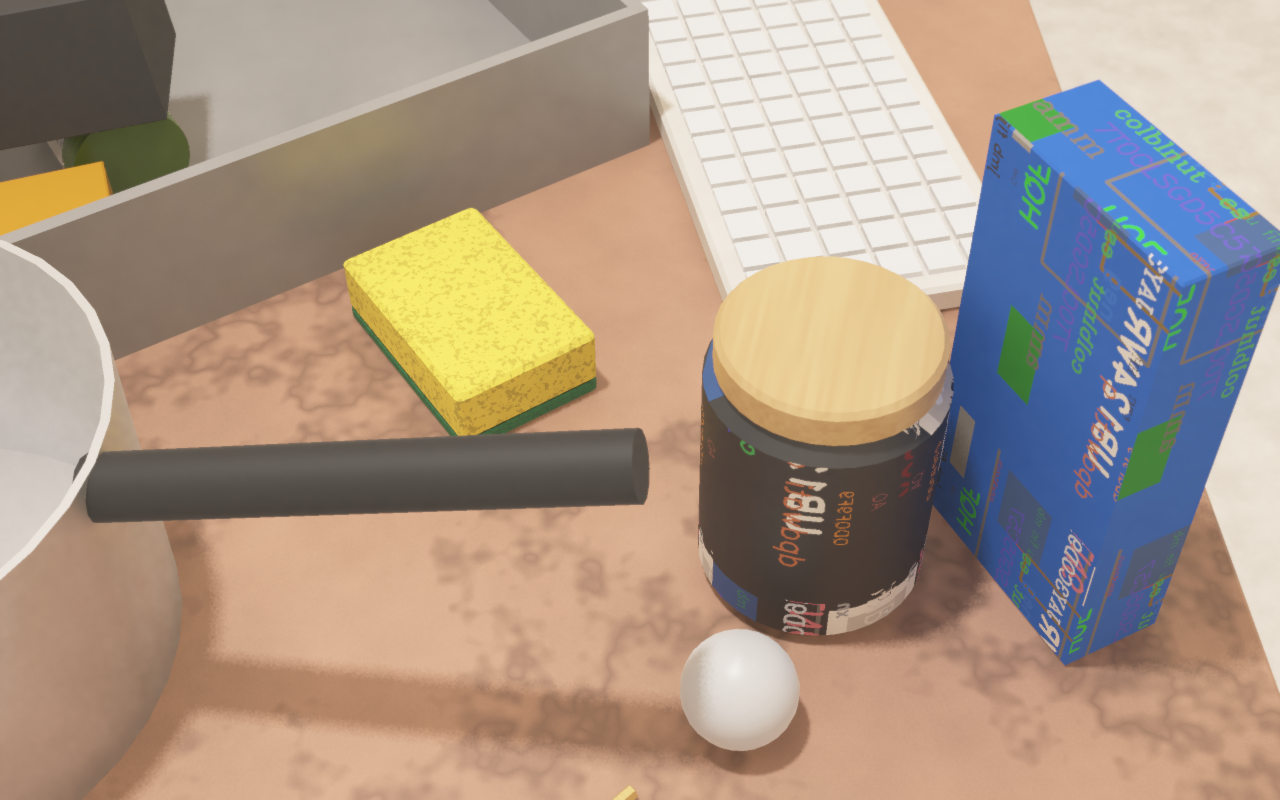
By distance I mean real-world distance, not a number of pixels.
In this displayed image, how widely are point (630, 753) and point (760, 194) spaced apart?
28.0cm

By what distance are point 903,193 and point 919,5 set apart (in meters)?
0.178

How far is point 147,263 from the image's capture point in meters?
0.663

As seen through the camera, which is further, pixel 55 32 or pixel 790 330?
pixel 55 32

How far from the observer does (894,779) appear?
21.46 inches

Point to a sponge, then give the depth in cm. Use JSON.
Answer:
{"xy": [471, 326], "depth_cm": 65.1}

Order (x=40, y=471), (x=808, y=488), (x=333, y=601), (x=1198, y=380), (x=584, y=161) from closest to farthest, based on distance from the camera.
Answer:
(x=1198, y=380), (x=808, y=488), (x=333, y=601), (x=40, y=471), (x=584, y=161)

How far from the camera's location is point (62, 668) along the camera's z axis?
1.653 ft

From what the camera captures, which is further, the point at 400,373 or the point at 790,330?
the point at 400,373

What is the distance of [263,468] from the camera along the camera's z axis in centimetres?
47.7

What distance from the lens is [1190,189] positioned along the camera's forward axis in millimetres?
472

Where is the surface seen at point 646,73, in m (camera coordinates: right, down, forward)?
(0.003, -0.149, 0.751)

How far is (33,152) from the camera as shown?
2.549 ft

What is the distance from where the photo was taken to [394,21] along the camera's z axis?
0.849m

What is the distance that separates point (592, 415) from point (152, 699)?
202mm

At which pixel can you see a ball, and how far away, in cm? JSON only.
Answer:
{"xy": [739, 690], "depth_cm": 52.7}

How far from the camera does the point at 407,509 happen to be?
1.550ft

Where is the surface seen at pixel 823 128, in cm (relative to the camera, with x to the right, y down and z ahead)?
(8.5, -12.6, 76.1)

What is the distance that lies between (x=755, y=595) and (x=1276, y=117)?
1645mm
